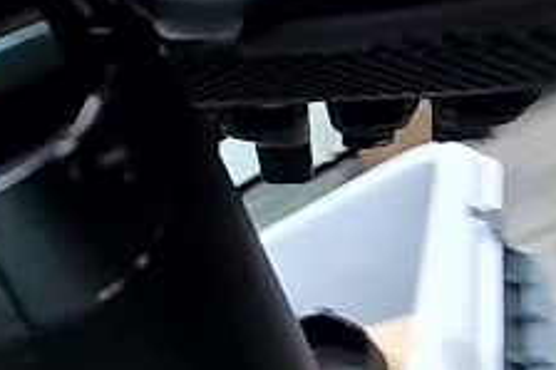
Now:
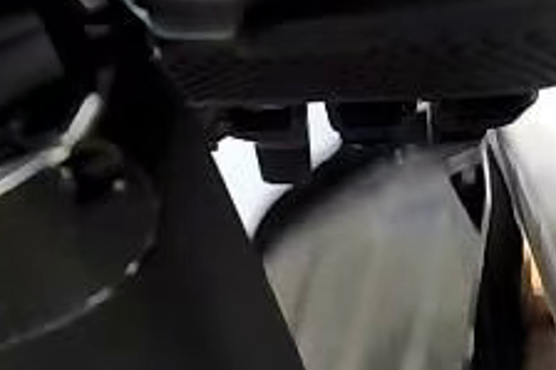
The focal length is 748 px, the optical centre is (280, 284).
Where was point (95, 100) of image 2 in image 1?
on the gripper
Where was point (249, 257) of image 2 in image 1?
on the gripper
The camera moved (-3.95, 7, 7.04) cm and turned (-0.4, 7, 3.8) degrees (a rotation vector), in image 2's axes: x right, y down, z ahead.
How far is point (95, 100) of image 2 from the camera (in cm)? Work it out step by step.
Same point in image 1: it moves with the camera, so can't triangulate
Depth ≈ 5.7 cm
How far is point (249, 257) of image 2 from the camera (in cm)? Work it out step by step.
Same point in image 1: it moves with the camera, so can't triangulate
Depth ≈ 7.0 cm
